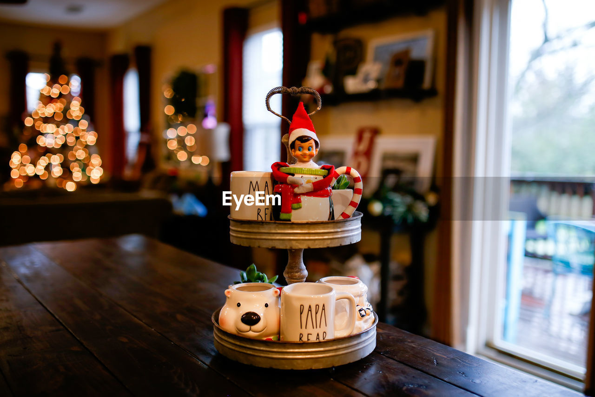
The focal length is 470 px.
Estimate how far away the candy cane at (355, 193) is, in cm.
93.0
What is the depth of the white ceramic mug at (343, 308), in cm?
91.7
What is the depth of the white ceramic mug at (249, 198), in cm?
91.2
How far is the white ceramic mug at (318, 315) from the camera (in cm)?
83.4
